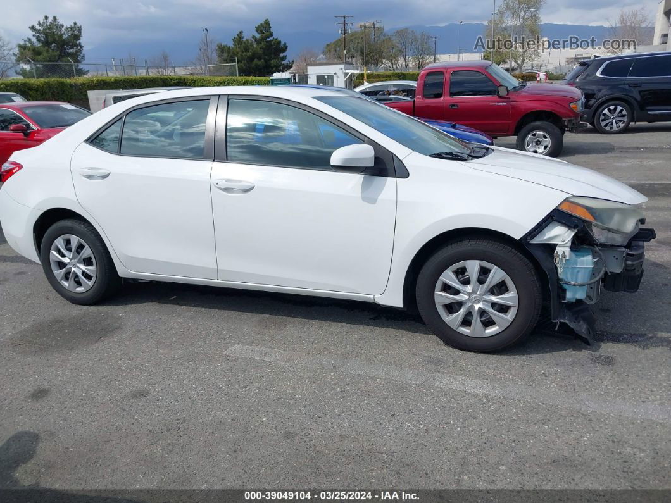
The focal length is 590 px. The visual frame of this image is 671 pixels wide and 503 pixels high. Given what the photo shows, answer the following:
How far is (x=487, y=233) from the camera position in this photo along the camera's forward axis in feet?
11.8

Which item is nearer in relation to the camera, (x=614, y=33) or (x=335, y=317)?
(x=335, y=317)

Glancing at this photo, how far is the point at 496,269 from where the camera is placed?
11.7 ft

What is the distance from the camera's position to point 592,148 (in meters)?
12.9

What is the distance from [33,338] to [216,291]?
1.46 metres

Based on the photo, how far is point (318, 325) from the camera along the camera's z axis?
14.2 feet

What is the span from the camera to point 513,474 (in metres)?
2.64

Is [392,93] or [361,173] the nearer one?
[361,173]

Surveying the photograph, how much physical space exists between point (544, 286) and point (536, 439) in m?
1.09

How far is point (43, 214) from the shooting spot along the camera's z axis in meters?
4.77

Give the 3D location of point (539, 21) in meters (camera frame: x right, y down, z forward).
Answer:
(21.60, -24.38, 62.16)

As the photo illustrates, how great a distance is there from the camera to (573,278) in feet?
11.4

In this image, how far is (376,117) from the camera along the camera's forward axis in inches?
172

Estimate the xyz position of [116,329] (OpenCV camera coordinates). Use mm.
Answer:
(-1647, 584, 4410)

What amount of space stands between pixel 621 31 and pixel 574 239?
8290 cm

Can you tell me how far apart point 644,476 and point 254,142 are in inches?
119

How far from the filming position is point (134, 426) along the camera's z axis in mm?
3141

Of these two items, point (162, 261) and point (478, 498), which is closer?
point (478, 498)

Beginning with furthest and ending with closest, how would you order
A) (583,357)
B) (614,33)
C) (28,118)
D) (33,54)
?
(614,33) > (33,54) > (28,118) > (583,357)

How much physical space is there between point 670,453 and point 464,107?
1005cm

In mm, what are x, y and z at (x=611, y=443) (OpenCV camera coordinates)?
(1322, 923, 2816)

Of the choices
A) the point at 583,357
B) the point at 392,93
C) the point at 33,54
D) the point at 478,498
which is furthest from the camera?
the point at 33,54

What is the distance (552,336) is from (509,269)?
76 centimetres
